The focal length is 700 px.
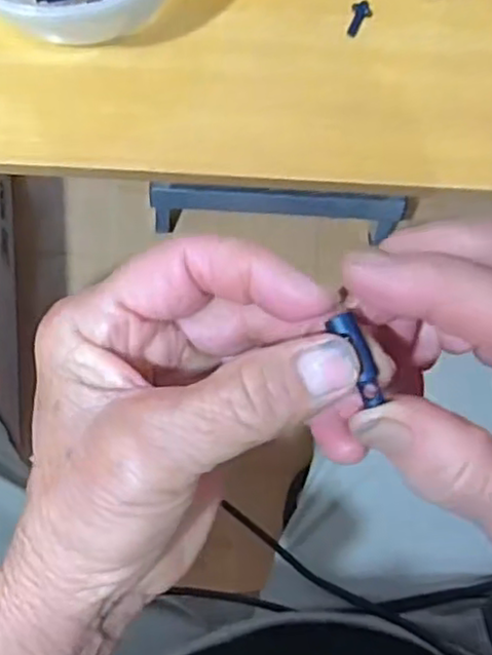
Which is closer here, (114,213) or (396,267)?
(396,267)

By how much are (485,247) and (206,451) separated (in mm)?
87

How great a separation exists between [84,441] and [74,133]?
0.22 meters

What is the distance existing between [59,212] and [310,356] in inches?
29.26

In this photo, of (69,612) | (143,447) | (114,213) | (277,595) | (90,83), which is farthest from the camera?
(114,213)

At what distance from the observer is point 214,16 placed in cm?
36.7

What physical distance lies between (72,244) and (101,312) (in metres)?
0.70

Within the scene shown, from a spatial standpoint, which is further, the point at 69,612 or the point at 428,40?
the point at 428,40

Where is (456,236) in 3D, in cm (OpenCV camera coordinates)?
(5.4, -2.3, 18.4)

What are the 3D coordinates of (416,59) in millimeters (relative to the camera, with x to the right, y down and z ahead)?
(88, -140, 375)

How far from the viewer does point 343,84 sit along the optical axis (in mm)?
366

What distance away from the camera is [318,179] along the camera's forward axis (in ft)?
1.18

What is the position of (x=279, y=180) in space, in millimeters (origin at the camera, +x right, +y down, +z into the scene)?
(17, -74, 356)

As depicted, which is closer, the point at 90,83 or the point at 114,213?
the point at 90,83

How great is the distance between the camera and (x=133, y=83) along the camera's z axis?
35.3 cm

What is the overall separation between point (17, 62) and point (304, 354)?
0.853 ft

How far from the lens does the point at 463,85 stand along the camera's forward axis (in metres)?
0.38

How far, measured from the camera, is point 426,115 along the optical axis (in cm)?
37.2

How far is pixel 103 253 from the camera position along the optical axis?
0.86m

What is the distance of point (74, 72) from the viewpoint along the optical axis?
0.35 meters

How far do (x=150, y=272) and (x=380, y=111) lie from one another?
8.84 inches

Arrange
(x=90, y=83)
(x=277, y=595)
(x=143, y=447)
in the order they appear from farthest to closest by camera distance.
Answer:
(x=277, y=595) > (x=90, y=83) > (x=143, y=447)

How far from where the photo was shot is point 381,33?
373 mm
